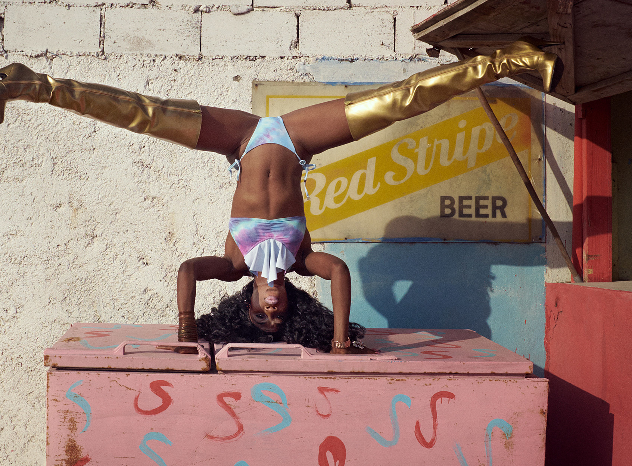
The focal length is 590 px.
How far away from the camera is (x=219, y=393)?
237 cm

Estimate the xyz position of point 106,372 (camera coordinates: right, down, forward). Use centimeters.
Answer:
(-87, 57, 235)

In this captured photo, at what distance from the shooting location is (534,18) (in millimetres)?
2868

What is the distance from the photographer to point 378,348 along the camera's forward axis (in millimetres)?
2761

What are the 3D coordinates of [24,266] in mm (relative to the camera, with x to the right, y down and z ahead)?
(-1766, 201, 3426)

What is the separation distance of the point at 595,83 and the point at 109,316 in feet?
10.1

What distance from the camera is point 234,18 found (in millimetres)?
3670

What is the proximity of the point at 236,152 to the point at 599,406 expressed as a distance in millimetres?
2208

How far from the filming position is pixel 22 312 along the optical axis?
341 centimetres

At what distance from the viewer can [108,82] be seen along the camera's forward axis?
3.53 meters

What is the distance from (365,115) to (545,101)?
1.78 meters

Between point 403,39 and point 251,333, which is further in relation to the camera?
point 403,39

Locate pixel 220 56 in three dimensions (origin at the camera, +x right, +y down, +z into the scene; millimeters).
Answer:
(-595, -1089, 3632)

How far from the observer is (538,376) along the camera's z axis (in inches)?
144

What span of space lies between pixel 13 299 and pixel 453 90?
273cm

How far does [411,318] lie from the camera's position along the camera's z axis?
3.69 m

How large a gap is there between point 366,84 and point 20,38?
2135mm

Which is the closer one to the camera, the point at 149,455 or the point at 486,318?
the point at 149,455

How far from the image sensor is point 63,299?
3.45 metres

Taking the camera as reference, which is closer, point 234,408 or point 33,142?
point 234,408

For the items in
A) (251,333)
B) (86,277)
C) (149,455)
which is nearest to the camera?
(149,455)

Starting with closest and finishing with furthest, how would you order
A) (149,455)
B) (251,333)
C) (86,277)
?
1. (149,455)
2. (251,333)
3. (86,277)

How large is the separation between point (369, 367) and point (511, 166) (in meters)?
1.91
